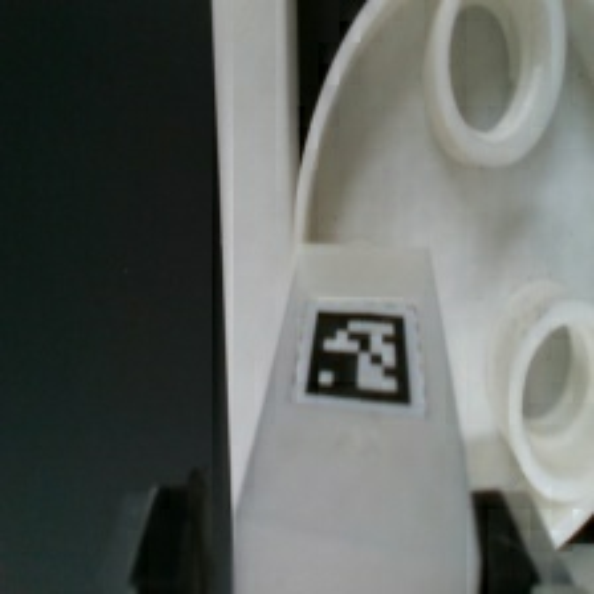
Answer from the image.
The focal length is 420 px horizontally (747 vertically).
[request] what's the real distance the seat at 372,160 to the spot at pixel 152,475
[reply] 0.108 m.
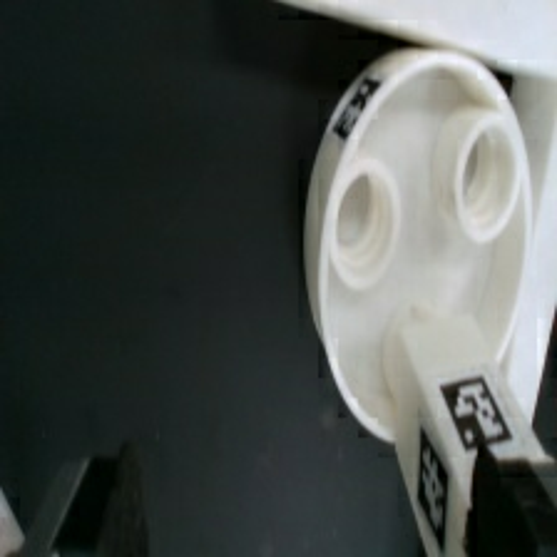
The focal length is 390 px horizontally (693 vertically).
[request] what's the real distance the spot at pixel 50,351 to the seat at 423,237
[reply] 0.180 m.
